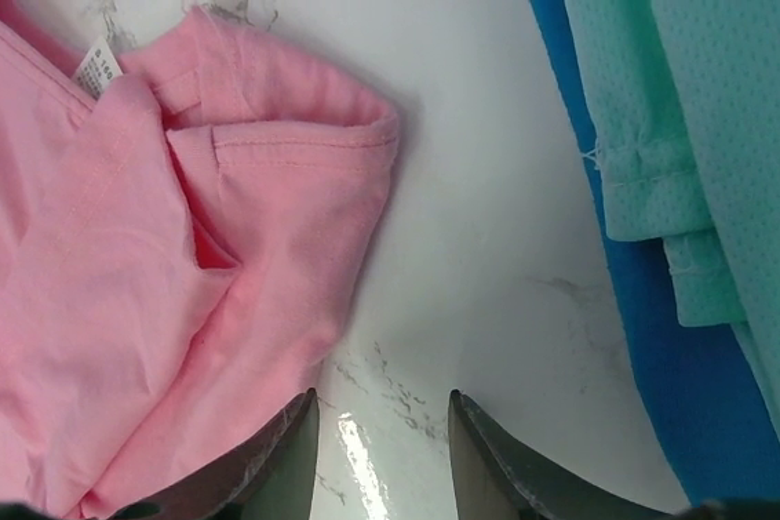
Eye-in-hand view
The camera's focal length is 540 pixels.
1. To back away from the pink cloth at <163, 235>, should the gripper move toward the left or right side of the image?
Right.
2. To centre the white tag at <98, 68> in the frame, would a right or left pan of the camera help?
Left.
